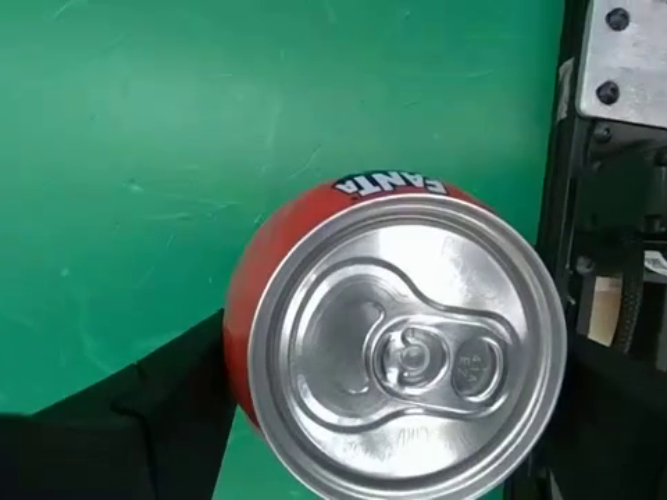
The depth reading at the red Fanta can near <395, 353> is seventy-six millimetres.
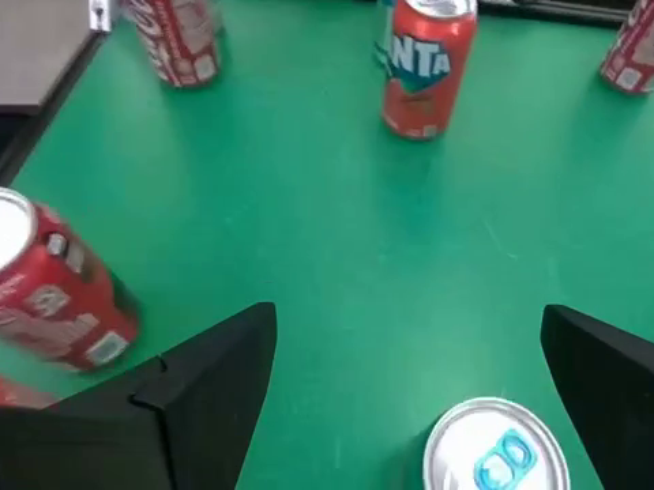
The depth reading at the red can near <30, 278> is two hundred eighteen millimetres.
